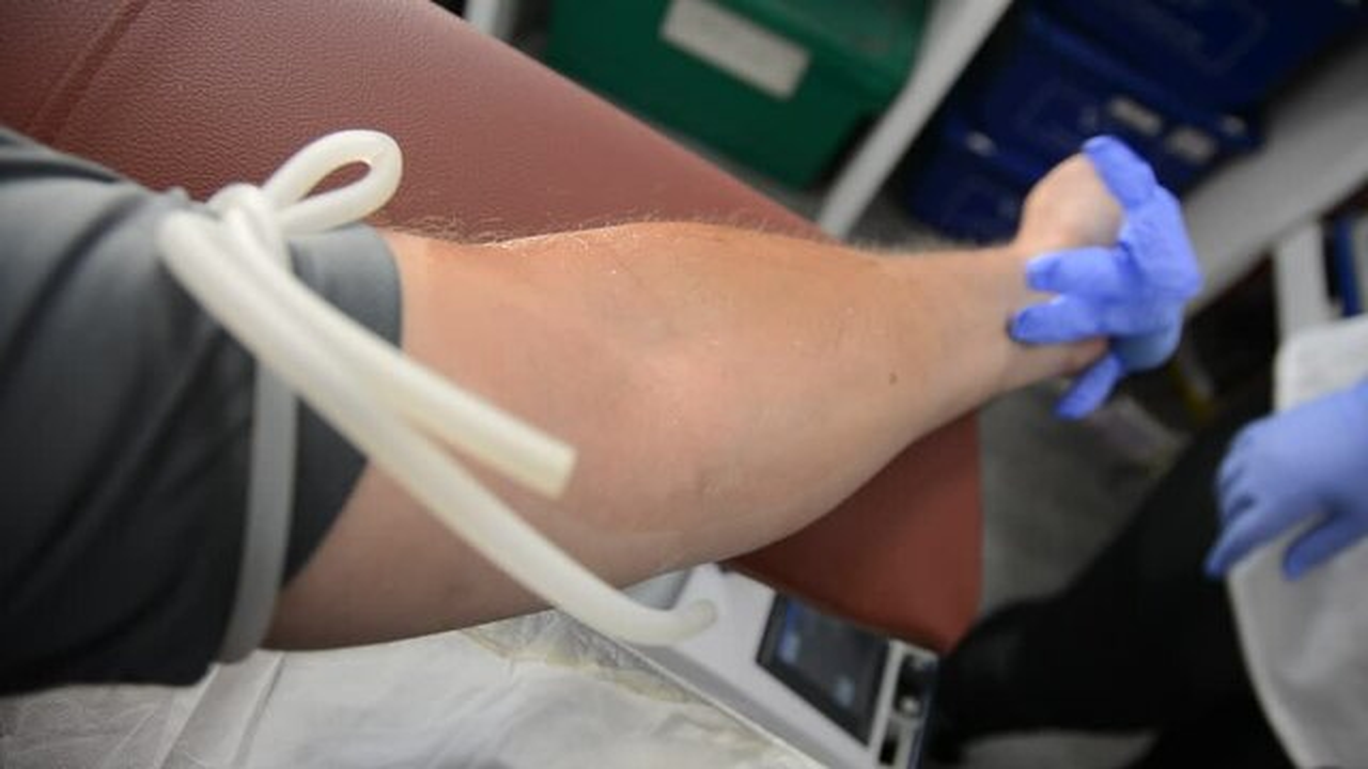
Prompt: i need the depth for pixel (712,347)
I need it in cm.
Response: Approximately 56.6 cm.

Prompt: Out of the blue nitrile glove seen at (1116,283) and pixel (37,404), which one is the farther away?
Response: The blue nitrile glove seen at (1116,283), I'd say.

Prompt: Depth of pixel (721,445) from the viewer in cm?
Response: Its depth is about 55.3 cm.

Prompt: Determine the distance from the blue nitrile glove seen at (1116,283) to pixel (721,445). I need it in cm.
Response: It's about 33.2 cm.

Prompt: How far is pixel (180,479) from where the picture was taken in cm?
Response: The depth is 42.6 cm.

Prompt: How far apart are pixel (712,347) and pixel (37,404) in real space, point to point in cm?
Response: It comes to 25.8 cm.

